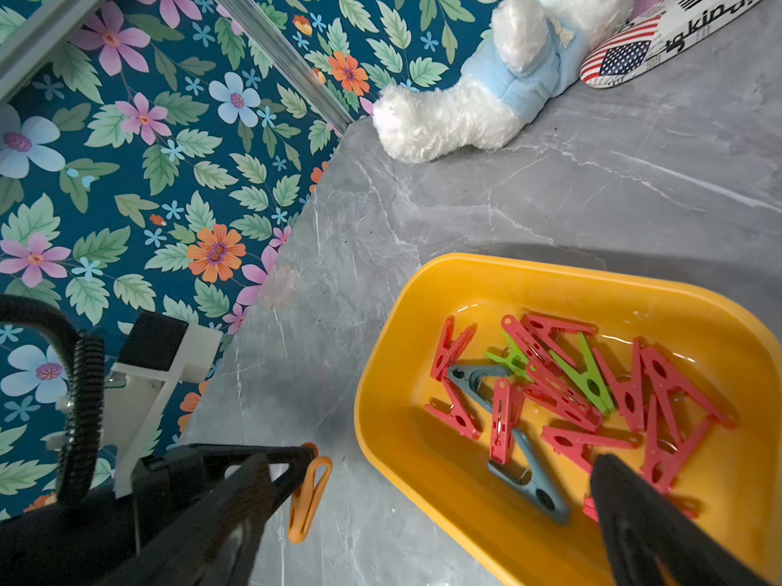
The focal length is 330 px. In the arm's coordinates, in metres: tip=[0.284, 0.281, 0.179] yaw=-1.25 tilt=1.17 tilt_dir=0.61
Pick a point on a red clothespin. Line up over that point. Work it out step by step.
Red clothespin: at (508, 395)
Spot straight below the gripper: (570, 506)
Offset right in the picture ≈ -0.024 m
Offset up in the picture ≈ 0.064 m
Picture right, in the arm's axes = (cos(yaw), sin(yaw)) = (cos(-1.25), sin(-1.25)) = (0.315, -0.949)
Picture up, in the arm's axes = (-sin(yaw), cos(yaw)) = (0.949, 0.315)
Move = offset right · picture right + offset up · picture up = -0.024 · (0.315, -0.949) + 0.064 · (0.949, 0.315) = (0.053, 0.043) m
Target = tip + move = (0.284, 0.281) + (0.053, 0.043) = (0.337, 0.324) m
Distance to move = √(0.053² + 0.043²) = 0.068 m
Already lined up (within 0.02 m)? 0.068 ≥ 0.02, so no
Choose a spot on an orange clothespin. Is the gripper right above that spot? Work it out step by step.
Orange clothespin: at (306, 499)
Spot straight below the gripper: (570, 506)
Offset right in the picture ≈ -0.151 m
Offset up in the picture ≈ 0.003 m
Picture right, in the arm's axes = (cos(yaw), sin(yaw)) = (cos(-1.25), sin(-1.25)) = (0.315, -0.949)
Picture up, in the arm's axes = (-sin(yaw), cos(yaw)) = (0.949, 0.315)
Move = offset right · picture right + offset up · picture up = -0.151 · (0.315, -0.949) + 0.003 · (0.949, 0.315) = (-0.045, 0.144) m
Target = tip + move = (0.284, 0.281) + (-0.045, 0.144) = (0.239, 0.425) m
Distance to move = √((-0.045)² + 0.144²) = 0.151 m
Lined up (within 0.02 m)? 0.151 ≥ 0.02, so no
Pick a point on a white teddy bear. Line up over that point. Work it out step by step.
White teddy bear: at (524, 66)
Spot straight below the gripper: (570, 506)
Offset right in the picture ≈ 0.056 m (as if seen from straight overhead; perspective puts the point's pixel left of the landing spot)
Offset up in the picture ≈ 0.311 m
Picture right, in the arm's axes = (cos(yaw), sin(yaw)) = (cos(-1.25), sin(-1.25)) = (0.315, -0.949)
Picture up, in the arm's axes = (-sin(yaw), cos(yaw)) = (0.949, 0.315)
Move = offset right · picture right + offset up · picture up = 0.056 · (0.315, -0.949) + 0.311 · (0.949, 0.315) = (0.313, 0.045) m
Target = tip + move = (0.284, 0.281) + (0.313, 0.045) = (0.597, 0.326) m
Distance to move = √(0.313² + 0.045²) = 0.316 m
Already lined up (within 0.02 m)? 0.316 ≥ 0.02, so no
